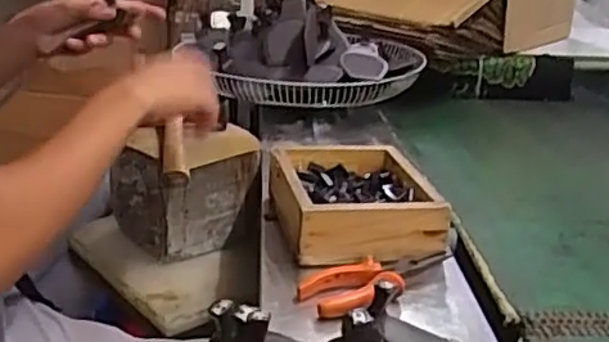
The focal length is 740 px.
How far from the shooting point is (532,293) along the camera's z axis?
2.443 ft

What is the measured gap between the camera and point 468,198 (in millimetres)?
963

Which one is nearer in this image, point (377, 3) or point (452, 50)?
point (452, 50)

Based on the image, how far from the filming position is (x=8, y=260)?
51.8 cm

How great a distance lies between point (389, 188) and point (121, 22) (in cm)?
37.3

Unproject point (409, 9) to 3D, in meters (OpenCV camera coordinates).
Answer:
(0.229, -0.354, 1.617)

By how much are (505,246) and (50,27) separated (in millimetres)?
599

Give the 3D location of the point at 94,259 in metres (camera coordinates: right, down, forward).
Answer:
(-0.285, 0.119, 0.989)

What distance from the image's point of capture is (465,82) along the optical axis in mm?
1615

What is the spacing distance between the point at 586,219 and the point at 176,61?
0.53 metres

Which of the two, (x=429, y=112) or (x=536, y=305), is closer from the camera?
(x=536, y=305)

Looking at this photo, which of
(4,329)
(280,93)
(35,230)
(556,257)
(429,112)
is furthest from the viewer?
(429,112)

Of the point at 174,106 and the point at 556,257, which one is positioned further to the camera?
the point at 556,257

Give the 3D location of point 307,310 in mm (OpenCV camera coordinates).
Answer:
(3, 121, 645)

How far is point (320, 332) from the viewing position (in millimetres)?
622

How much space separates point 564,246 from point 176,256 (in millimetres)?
474

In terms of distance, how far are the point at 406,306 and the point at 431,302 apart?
0.084ft

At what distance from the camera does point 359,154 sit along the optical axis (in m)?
0.87

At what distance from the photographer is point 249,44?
4.223 feet

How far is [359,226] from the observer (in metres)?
0.71

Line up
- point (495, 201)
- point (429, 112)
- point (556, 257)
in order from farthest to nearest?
1. point (429, 112)
2. point (495, 201)
3. point (556, 257)

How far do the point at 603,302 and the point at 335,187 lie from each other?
0.29 meters

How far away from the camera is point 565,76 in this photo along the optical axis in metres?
1.71
